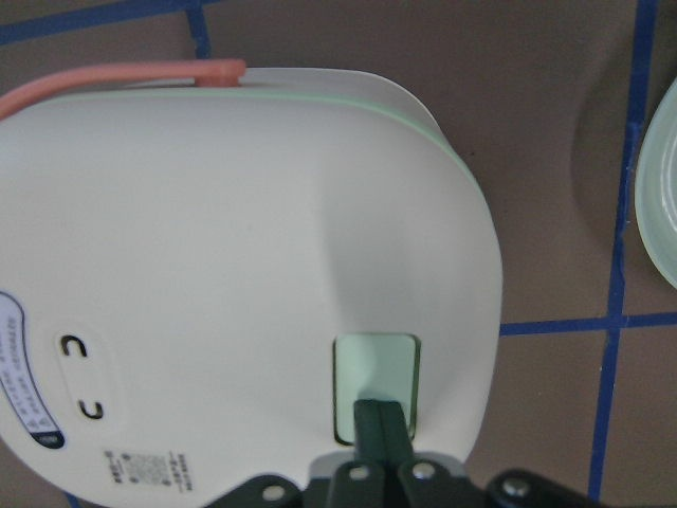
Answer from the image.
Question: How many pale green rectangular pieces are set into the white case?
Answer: There is one.

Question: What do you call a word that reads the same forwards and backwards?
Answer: It is called a palindrome.

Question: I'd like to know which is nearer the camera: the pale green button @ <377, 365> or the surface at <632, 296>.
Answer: pale green button @ <377, 365>

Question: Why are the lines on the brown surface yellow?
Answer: They're blue, not yellow.

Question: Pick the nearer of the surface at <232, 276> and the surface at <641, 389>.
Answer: surface at <232, 276>

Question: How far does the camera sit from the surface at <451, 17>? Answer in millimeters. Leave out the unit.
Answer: 267

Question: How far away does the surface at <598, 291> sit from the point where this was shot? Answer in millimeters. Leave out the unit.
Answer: 329

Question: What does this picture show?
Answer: A black gripper reaches over a rounded white case with a pale green latch or button, on a brown surface marked with blue lines.

